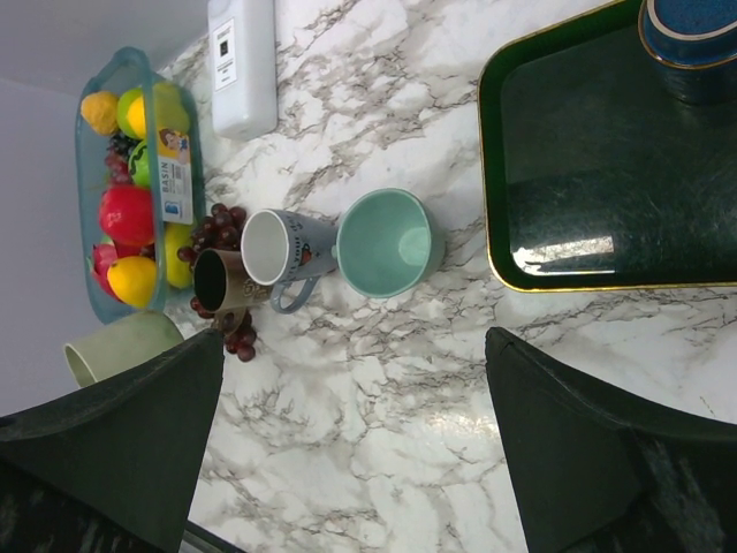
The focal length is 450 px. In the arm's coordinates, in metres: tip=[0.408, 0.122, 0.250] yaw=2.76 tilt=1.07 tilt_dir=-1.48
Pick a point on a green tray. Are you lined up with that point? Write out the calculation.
Green tray: pixel (610, 175)
Where the gripper would land if lowered straight down: (569, 309)
Error right in the picture ≈ 0.031 m
Error up in the picture ≈ 0.091 m
Picture right, in the arm's axes = (cos(yaw), sin(yaw)) = (cos(2.76), sin(2.76)) = (-0.928, 0.372)
Picture up, in the arm's axes = (-sin(yaw), cos(yaw)) = (-0.372, -0.928)
Move = error right * picture right + error up * picture up = 0.031 * (-0.928, 0.372) + 0.091 * (-0.372, -0.928) = (-0.063, -0.073) m
Goal = tip + move = (0.408, 0.122) + (-0.063, -0.073) = (0.345, 0.049) m
Distance to move = sqrt((-0.063)^2 + (-0.073)^2) = 0.096 m
Lined up (within 0.02 m)? 0.096 >= 0.02, so no
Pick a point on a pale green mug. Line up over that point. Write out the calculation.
Pale green mug: pixel (131, 340)
Where the gripper would land if lowered straight down: (569, 309)
Error right in the picture ≈ -0.400 m
Error up in the picture ≈ -0.034 m
Picture right, in the arm's axes = (cos(yaw), sin(yaw)) = (cos(2.76), sin(2.76)) = (-0.928, 0.372)
Picture up, in the arm's axes = (-sin(yaw), cos(yaw)) = (-0.372, -0.928)
Move = error right * picture right + error up * picture up = -0.400 * (-0.928, 0.372) + (-0.034) * (-0.372, -0.928) = (0.384, -0.117) m
Goal = tip + move = (0.408, 0.122) + (0.384, -0.117) = (0.792, 0.005) m
Distance to move = sqrt(0.384^2 + (-0.117)^2) = 0.401 m
Already lined up (within 0.02 m)? 0.401 >= 0.02, so no
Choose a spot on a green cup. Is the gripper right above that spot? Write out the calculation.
Green cup: pixel (389, 248)
Where the gripper would land if lowered straight down: (569, 309)
Error right in the picture ≈ -0.152 m
Error up in the picture ≈ 0.053 m
Picture right, in the arm's axes = (cos(yaw), sin(yaw)) = (cos(2.76), sin(2.76)) = (-0.928, 0.372)
Picture up, in the arm's axes = (-sin(yaw), cos(yaw)) = (-0.372, -0.928)
Move = error right * picture right + error up * picture up = -0.152 * (-0.928, 0.372) + 0.053 * (-0.372, -0.928) = (0.121, -0.106) m
Goal = tip + move = (0.408, 0.122) + (0.121, -0.106) = (0.529, 0.016) m
Distance to move = sqrt(0.121^2 + (-0.106)^2) = 0.161 m
Lined up (within 0.02 m)? 0.161 >= 0.02, so no
